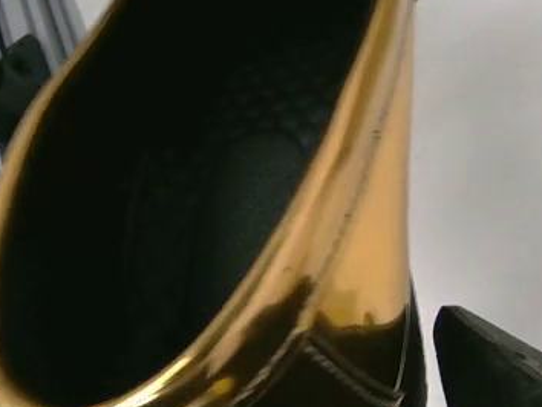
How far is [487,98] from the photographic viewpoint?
0.411 meters

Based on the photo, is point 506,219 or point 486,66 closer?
point 506,219

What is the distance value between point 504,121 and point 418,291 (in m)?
0.127

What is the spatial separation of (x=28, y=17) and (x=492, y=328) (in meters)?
0.634

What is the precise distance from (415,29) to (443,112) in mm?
75

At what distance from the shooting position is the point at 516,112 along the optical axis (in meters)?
0.399

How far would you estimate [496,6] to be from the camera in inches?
17.06

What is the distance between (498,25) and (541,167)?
114mm

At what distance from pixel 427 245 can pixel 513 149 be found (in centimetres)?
8.4

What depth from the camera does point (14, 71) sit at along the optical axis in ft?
1.748

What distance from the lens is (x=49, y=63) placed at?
596 mm

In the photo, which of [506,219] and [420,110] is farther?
[420,110]

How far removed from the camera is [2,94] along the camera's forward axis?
1.664 ft

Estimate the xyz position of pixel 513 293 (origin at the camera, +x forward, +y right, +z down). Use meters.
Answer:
(0.358, 0.147, 0.054)

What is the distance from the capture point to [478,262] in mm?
373

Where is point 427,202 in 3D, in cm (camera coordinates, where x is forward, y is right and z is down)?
(40.0, 10.4, 0.0)

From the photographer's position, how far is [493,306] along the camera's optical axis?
0.360 metres

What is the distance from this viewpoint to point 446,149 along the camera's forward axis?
1.340ft

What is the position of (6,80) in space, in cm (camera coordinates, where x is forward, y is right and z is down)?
(51.1, -22.3, -10.4)

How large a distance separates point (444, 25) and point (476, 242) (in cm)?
16.8
